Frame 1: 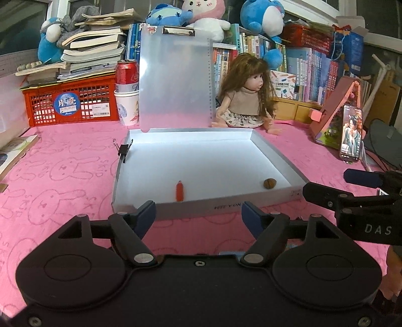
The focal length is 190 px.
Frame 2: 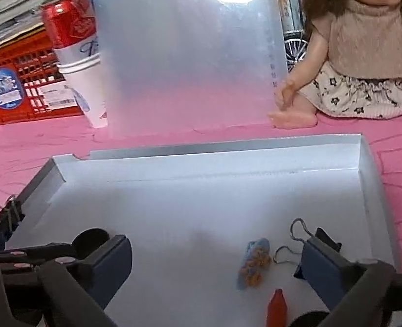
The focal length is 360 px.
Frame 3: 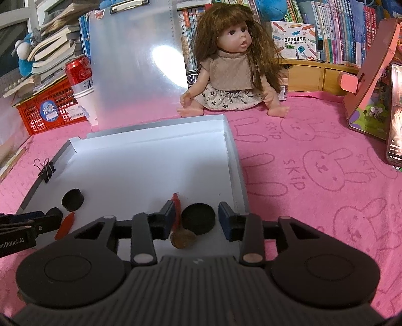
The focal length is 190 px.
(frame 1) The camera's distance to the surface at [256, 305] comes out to 38 mm.
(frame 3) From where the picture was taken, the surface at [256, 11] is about 343 mm away.
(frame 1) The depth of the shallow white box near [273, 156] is 377 mm.
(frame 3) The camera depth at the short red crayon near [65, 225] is 176 mm.
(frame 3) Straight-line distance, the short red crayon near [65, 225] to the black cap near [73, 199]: 41 mm.
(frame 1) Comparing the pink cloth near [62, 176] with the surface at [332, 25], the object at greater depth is the surface at [332, 25].
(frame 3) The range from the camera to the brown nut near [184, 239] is 149 mm.
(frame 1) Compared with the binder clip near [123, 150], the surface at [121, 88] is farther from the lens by 128 mm.
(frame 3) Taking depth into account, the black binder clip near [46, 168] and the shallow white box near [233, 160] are 295 mm apart.
